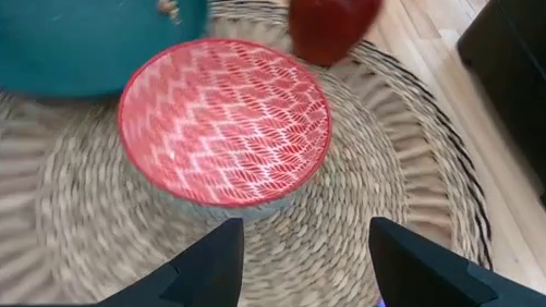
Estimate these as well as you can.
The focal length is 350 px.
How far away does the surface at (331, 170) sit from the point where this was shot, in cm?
The camera is 26.4 centimeters from the surface at (331, 170).

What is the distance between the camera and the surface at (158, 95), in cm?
That's 21.0 centimeters.

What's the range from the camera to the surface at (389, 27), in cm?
Around 36.6 centimeters.

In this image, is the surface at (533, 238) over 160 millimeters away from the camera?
Yep.

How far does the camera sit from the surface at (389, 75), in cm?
Somewhere near 32.1 centimeters.

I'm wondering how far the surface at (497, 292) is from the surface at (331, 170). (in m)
It's about 0.206 meters.

